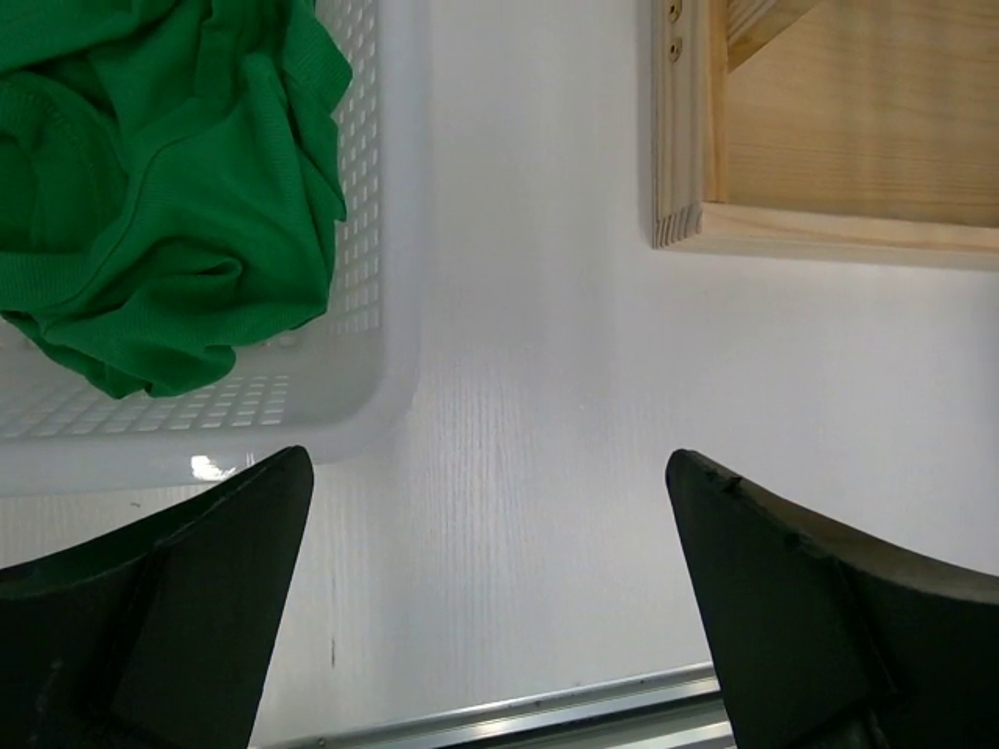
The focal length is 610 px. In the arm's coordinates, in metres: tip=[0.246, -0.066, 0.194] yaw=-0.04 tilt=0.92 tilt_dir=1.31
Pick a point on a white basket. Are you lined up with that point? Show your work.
White basket: pixel (323, 386)
Where the gripper would land if it went straight down: (402, 422)
Gap right in the picture ≈ -0.041 m
Gap up in the picture ≈ 0.017 m
Picture right, in the arm's axes = (cos(yaw), sin(yaw)) = (cos(-0.04), sin(-0.04)) = (0.999, -0.040)
Picture up, in the arm's axes = (-sin(yaw), cos(yaw)) = (0.040, 0.999)
Move = gap right × picture right + gap up × picture up = -0.041 × (0.999, -0.040) + 0.017 × (0.040, 0.999) = (-0.040, 0.019) m
New position = tip + move = (0.246, -0.066) + (-0.040, 0.019) = (0.206, -0.047) m
Distance to move = √((-0.040)² + 0.019²) = 0.044 m
Lined up (within 0.02 m)? 0.044 ≥ 0.02, so no
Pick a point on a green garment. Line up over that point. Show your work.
Green garment: pixel (172, 195)
Where the gripper would land if it went straight down: (402, 422)
Gap right in the picture ≈ -0.097 m
Gap up in the picture ≈ 0.088 m
Picture right, in the arm's axes = (cos(yaw), sin(yaw)) = (cos(-0.04), sin(-0.04)) = (0.999, -0.040)
Picture up, in the arm's axes = (-sin(yaw), cos(yaw)) = (0.040, 0.999)
Move = gap right × picture right + gap up × picture up = -0.097 × (0.999, -0.040) + 0.088 × (0.040, 0.999) = (-0.093, 0.092) m
New position = tip + move = (0.246, -0.066) + (-0.093, 0.092) = (0.153, 0.026) m
Distance to move = √((-0.093)² + 0.092²) = 0.131 m
Lined up to begin with (within 0.02 m)? 0.131 ≥ 0.02, so no
